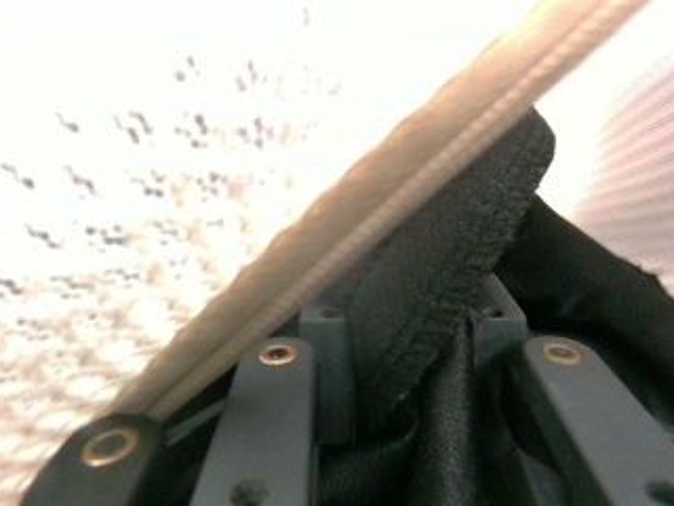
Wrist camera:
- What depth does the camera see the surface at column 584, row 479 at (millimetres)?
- 49 mm
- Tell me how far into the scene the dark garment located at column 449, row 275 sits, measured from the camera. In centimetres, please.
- 7.3 cm
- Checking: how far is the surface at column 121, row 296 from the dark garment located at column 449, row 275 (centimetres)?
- 7.5 cm
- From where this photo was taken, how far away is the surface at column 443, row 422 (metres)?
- 0.070 m
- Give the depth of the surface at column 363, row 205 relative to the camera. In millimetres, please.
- 72 mm
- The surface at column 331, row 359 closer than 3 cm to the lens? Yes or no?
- no
